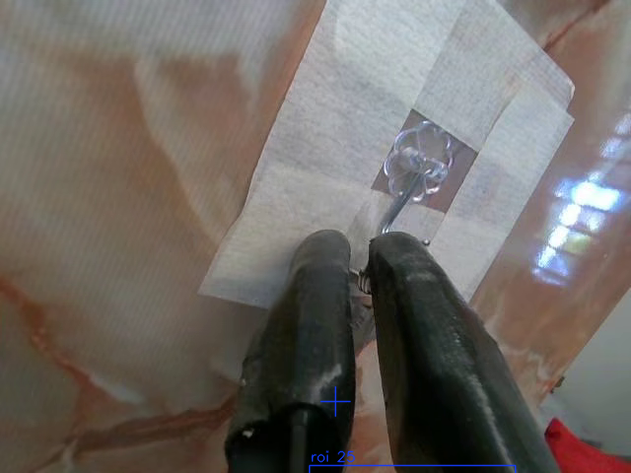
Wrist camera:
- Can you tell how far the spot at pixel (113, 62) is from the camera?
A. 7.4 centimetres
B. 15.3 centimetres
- A
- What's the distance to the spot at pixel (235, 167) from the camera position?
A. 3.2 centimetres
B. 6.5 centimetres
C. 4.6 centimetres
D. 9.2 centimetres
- D
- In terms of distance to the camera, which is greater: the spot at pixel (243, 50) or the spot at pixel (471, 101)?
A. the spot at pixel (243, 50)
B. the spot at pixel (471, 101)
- B
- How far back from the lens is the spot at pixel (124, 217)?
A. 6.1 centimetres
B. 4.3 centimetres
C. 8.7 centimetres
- C
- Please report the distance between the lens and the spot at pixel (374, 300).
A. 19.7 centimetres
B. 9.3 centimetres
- B
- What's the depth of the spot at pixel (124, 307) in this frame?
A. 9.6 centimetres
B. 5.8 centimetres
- A
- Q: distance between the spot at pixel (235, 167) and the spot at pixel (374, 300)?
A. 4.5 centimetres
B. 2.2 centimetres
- A
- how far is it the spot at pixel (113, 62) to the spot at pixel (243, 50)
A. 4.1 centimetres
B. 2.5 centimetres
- B
